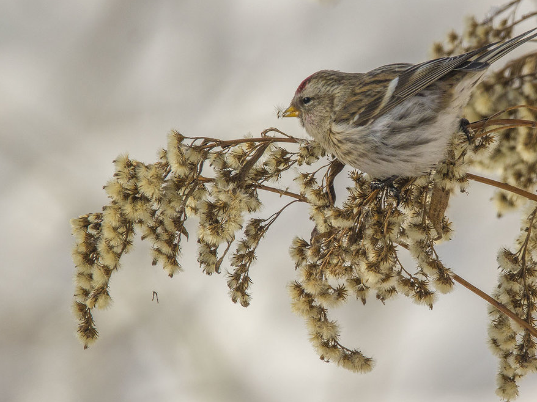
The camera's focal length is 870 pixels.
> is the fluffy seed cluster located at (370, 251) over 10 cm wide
No.
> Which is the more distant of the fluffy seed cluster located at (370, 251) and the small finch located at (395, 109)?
The small finch.
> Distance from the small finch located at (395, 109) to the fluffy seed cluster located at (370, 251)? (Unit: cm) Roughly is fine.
Around 11 cm.
